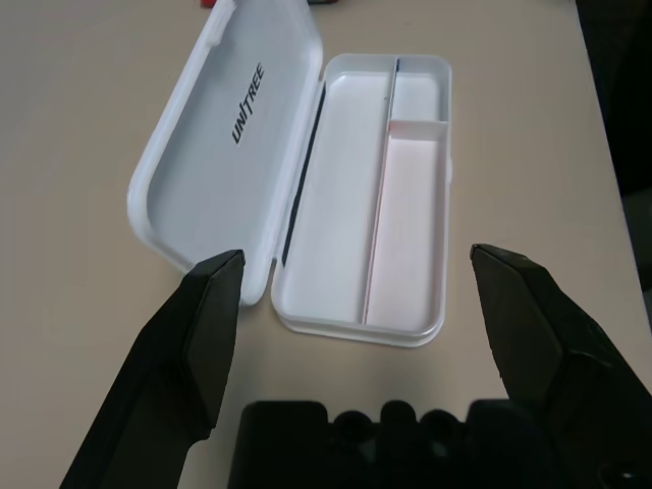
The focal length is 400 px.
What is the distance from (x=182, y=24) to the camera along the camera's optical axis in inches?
13.09

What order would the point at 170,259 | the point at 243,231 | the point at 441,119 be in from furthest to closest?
the point at 441,119 > the point at 243,231 > the point at 170,259

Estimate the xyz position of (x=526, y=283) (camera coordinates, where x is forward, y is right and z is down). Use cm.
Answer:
(9.2, 4.6, 0.8)

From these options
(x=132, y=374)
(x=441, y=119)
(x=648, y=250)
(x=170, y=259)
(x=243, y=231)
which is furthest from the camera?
(x=648, y=250)

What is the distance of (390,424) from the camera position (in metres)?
0.06

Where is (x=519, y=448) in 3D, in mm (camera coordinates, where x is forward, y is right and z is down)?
(57, 28, 29)

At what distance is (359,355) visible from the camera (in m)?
0.19

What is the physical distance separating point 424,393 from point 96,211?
0.21 meters

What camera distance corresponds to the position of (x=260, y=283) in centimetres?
20.3

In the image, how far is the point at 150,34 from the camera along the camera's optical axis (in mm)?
329

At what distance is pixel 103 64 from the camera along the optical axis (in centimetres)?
31.1

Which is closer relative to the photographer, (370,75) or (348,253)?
(348,253)

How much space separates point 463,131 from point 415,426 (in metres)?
0.23

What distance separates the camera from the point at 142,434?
0.07m

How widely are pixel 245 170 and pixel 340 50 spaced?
164 mm

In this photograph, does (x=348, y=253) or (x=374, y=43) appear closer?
(x=348, y=253)

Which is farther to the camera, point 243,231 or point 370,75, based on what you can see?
point 370,75

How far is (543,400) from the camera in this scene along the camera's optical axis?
0.268 feet

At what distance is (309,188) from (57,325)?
152 mm

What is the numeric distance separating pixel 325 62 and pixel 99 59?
0.18 m

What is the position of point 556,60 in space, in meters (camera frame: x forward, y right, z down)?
(0.289, 0.167, -0.135)

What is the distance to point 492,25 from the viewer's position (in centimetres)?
31.2

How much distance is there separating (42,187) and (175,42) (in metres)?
0.16
